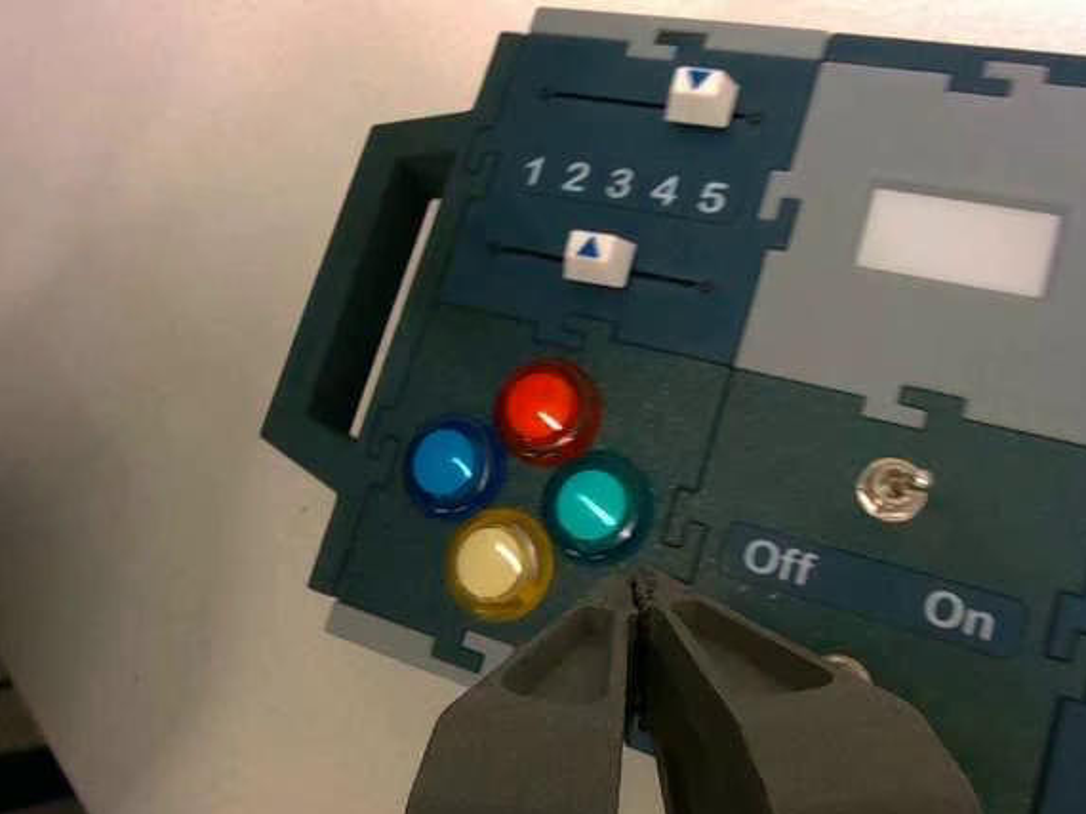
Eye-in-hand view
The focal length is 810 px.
Input: From the camera, how far is the green button at (x=597, y=504), in m? A rough figure will do.
Output: Maybe 0.23 m.
Input: Before the grasp: does the red button at (x=547, y=408) fit within a 0.02 m grip aperture?
Output: no
Input: Estimate how far from the lens the red button at (x=547, y=408) is. Report lengths in m. A rough figure will do.
Output: Somewhere near 0.24 m.
Input: Please compute the straight-line distance between the green button at (x=597, y=504) and the blue button at (x=454, y=468). Report lengths in m. A rough figure will do.
Output: 0.05 m or so.
Input: How wide is the yellow button at (x=500, y=565), so I know how far to open the claw, in m? A rough figure will do.
Output: 0.03 m
